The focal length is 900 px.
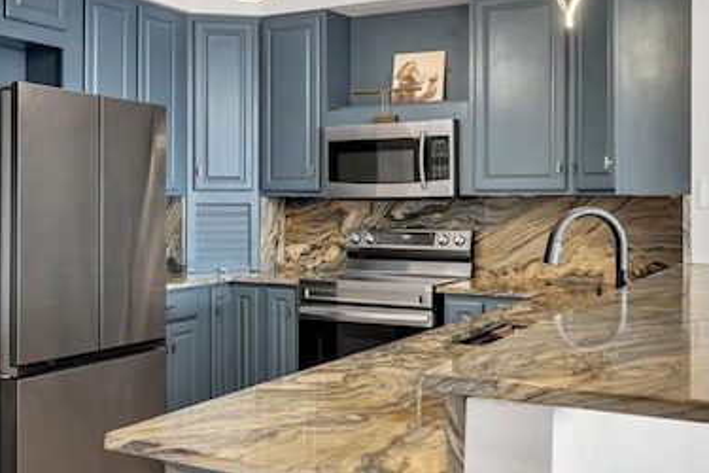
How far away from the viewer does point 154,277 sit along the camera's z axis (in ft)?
12.9

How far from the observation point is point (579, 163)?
4.35 metres

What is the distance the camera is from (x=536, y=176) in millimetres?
4479

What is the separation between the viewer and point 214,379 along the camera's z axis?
4.74 m

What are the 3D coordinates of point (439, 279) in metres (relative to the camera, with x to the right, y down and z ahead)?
(0.44, 0.22, 4.81)

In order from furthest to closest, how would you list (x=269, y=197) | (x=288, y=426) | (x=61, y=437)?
(x=269, y=197) > (x=61, y=437) > (x=288, y=426)

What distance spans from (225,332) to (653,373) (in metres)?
3.81

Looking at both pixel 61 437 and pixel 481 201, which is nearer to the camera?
pixel 61 437

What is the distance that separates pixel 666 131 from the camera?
3813 millimetres

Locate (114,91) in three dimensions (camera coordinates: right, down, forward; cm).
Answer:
(-121, -73, 444)

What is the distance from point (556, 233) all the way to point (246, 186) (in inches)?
116

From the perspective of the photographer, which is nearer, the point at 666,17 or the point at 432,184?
the point at 666,17

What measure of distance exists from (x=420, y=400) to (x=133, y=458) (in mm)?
2285

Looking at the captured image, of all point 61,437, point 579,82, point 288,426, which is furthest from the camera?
point 579,82

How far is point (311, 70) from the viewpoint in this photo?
16.4 feet

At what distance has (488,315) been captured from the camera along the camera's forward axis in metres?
2.85

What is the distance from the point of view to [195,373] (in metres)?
4.61

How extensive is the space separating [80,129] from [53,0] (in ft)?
3.11

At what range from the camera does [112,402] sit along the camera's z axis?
3.70 metres

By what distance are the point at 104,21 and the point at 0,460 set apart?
2.23 meters

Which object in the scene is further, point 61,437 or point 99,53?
point 99,53

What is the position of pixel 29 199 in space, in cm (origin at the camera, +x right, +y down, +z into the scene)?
(-122, -14, 328)

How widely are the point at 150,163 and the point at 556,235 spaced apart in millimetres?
2138
